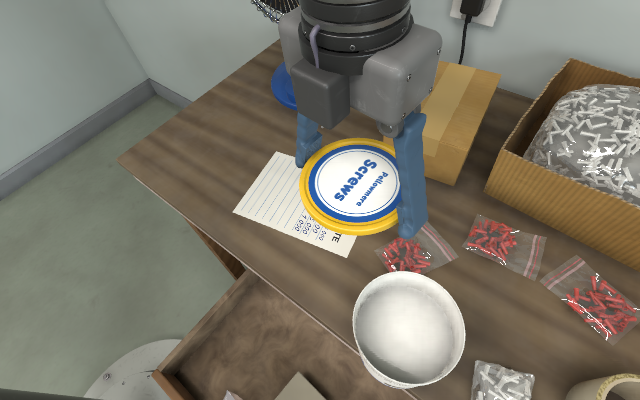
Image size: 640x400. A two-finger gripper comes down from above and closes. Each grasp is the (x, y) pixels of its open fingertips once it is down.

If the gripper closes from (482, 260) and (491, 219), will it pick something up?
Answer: Yes

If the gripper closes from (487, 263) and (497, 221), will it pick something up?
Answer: Yes

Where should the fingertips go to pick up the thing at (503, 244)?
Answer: [[466, 224], [517, 258]]

